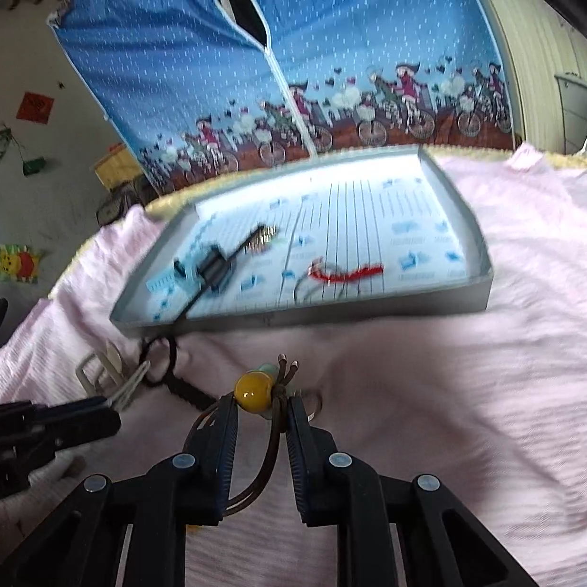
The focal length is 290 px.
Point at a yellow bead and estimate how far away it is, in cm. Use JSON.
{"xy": [253, 389], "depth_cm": 11.4}
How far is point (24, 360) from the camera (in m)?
0.298
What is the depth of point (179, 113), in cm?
85.2
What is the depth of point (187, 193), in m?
0.535
